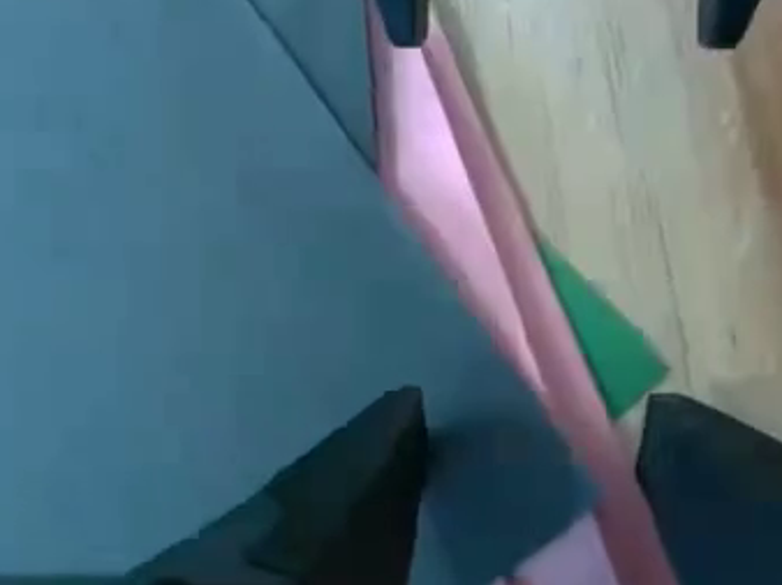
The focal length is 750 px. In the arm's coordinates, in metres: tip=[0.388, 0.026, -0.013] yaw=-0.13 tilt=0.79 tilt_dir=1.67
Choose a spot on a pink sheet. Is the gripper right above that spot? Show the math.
Pink sheet: at (470, 246)
Going straight down, the gripper lands at: (533, 427)
Error right in the picture ≈ -0.008 m
Error up in the picture ≈ 0.027 m
Picture right, in the arm's axes = (cos(yaw), sin(yaw)) = (cos(-0.13), sin(-0.13)) = (0.992, -0.130)
Picture up, in the arm's axes = (-sin(yaw), cos(yaw)) = (0.130, 0.992)
Move = error right · picture right + error up · picture up = -0.008 · (0.992, -0.130) + 0.027 · (0.130, 0.992) = (-0.004, 0.028) m
Goal = tip + move = (0.388, 0.026) + (-0.004, 0.028) = (0.384, 0.054) m
Distance to move = √((-0.004)² + 0.028²) = 0.028 m
Lined up (within 0.02 m)? 0.028 ≥ 0.02, so no
